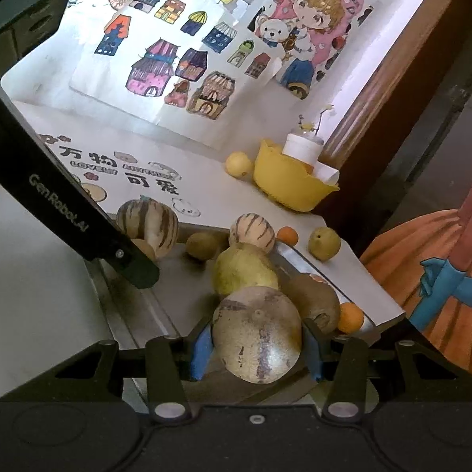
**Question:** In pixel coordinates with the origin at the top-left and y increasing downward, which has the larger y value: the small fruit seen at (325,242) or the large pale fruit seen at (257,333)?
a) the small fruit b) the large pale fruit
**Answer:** b

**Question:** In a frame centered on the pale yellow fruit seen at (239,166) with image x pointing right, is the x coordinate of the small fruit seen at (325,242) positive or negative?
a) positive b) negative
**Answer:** a

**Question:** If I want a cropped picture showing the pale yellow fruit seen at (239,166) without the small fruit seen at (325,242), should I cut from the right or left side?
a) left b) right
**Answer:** b

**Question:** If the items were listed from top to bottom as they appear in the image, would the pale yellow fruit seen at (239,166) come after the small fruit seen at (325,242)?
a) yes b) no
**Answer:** b

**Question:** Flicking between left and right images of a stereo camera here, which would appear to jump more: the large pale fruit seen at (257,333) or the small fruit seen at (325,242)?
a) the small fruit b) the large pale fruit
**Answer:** b

